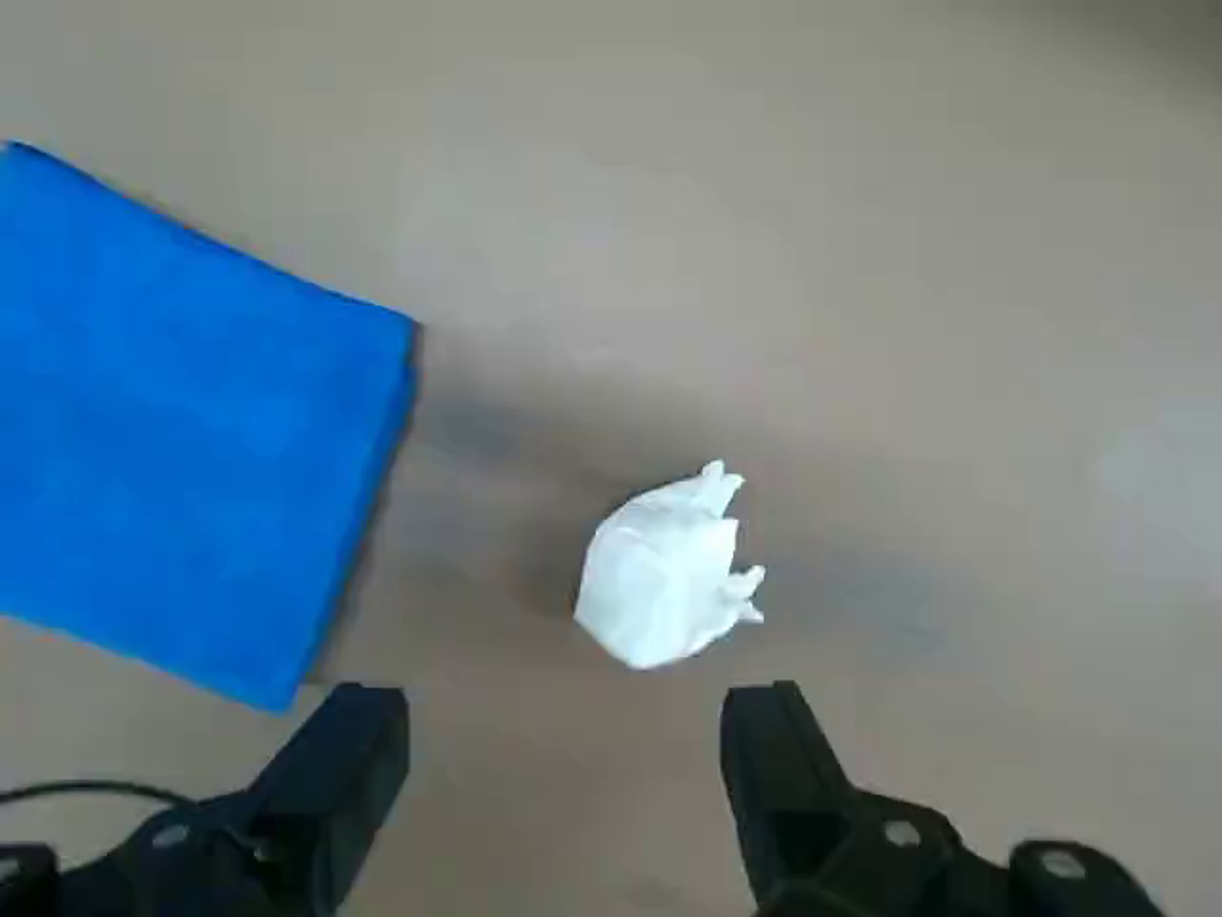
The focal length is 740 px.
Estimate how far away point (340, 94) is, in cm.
31.5
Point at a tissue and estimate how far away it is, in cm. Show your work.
Position in the image: (669, 574)
Endpoints: (573, 617), (736, 543)
Apparent size = √((736 − 573)² + (617 − 543)²) = 179 px
Actual size ≈ 8.2 cm
Distance from the camera = focal length × actual size ÷ apparent size = 740 × 8.2 ÷ 179 = 33.9 cm
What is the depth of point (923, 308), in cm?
34.5
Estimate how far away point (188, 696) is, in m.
0.36
